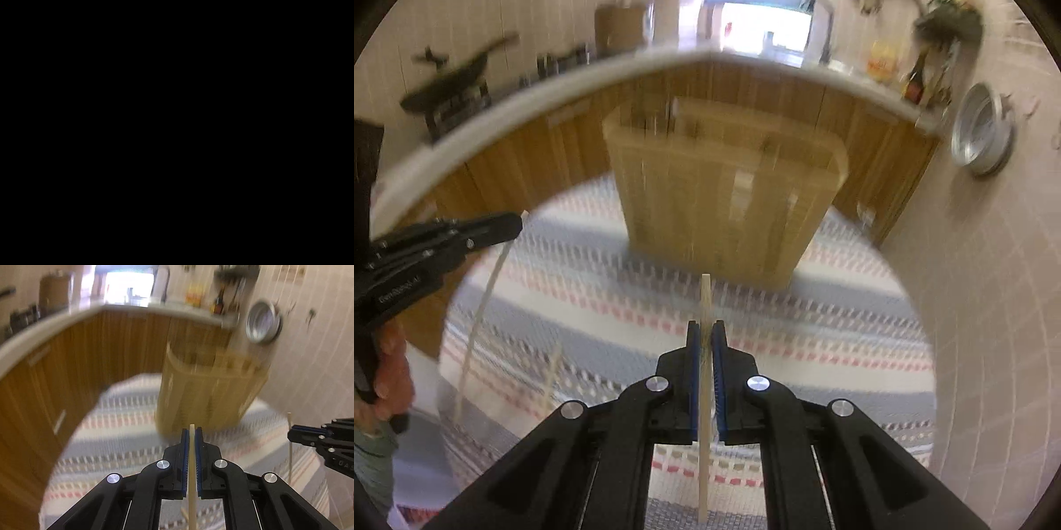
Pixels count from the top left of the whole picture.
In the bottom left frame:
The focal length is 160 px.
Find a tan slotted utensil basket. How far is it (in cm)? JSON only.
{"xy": [209, 391], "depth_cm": 23.7}
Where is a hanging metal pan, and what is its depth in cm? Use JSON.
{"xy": [263, 323], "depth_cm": 85.6}
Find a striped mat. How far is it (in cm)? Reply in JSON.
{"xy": [110, 443], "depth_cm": 23.3}
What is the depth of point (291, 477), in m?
0.264
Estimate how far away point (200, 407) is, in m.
0.259
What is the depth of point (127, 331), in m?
1.063
